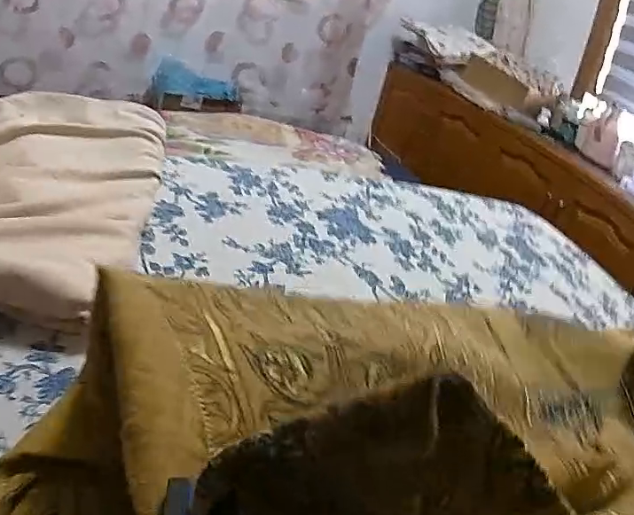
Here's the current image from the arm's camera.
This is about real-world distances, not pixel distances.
how far between the point at column 575, row 168 and the point at column 142, row 194
about 1.60 metres
0.7 metres: is the point at column 575, row 168 farther than that from the camera?
yes
Range to the point at column 142, row 194?
about 0.34 metres
Less than 3 metres from the camera: is that where the point at column 600, row 149 is?
yes
